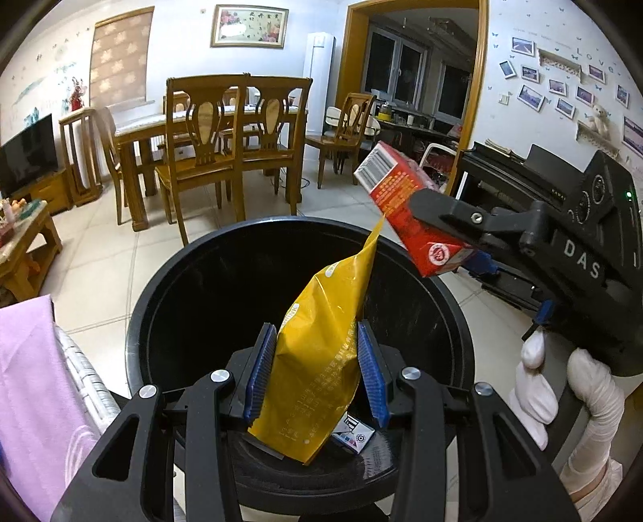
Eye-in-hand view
Checking: how far is pixel 459,397 from my camera right now?
[1] 0.07 meters
[2] 0.02 meters
[3] 0.03 meters
[4] 0.12 meters
1
Farther one, pixel 222,421 or pixel 511,206?
[1] pixel 222,421
[2] pixel 511,206
2
Does pixel 486,174 fall at a range of less than 2.8 meters from the camera?
[1] Yes
[2] No
1
